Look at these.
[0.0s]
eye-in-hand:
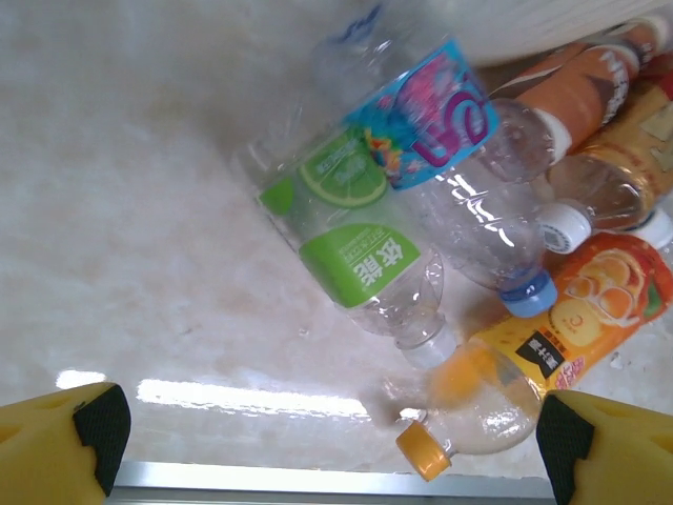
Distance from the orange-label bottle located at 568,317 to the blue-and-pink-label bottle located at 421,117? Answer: They're about 0.154 metres apart.
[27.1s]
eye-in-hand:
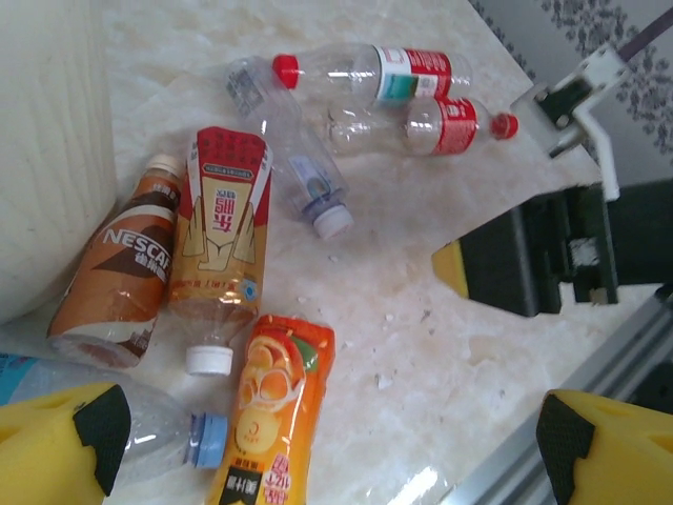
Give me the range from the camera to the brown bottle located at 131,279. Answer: About 0.259 metres.
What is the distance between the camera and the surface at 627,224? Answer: It's 0.210 metres away.
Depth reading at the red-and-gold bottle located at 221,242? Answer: Roughly 0.280 metres from the viewpoint.
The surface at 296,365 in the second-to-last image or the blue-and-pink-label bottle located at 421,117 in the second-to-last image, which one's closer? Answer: It's the blue-and-pink-label bottle located at 421,117 in the second-to-last image.
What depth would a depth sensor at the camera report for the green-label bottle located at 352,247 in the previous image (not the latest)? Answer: Estimated at 0.196 metres.
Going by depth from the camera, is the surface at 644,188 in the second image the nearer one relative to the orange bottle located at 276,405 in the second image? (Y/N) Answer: Y
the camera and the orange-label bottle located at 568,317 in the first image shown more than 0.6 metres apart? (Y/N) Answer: N
